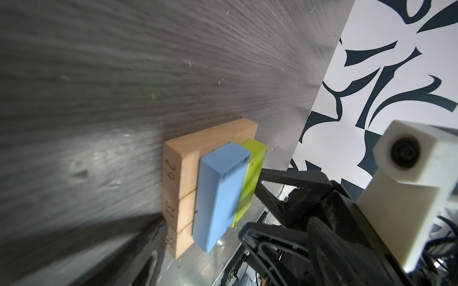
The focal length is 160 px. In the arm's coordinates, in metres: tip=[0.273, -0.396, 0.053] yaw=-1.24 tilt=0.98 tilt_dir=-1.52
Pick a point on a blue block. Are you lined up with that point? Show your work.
Blue block: pixel (223, 166)
Spot straight below the gripper: (220, 218)
Error right in the image: about 0.008 m
Error up in the image: about 0.036 m
Image right, in the arm's axes = (cos(yaw), sin(yaw)) = (cos(-1.24), sin(-1.24)) = (0.325, -0.946)
Image up, in the arm's axes = (-sin(yaw), cos(yaw)) = (0.946, 0.325)
Move = error right * image right + error up * image up = 0.008 * (0.325, -0.946) + 0.036 * (0.946, 0.325) = (0.037, 0.004) m
Goal = tip + move = (0.273, -0.396) + (0.037, 0.004) = (0.310, -0.392) m
Distance to move = sqrt(0.037^2 + 0.004^2) = 0.037 m
Lined up (within 0.02 m)? 0.037 >= 0.02, so no
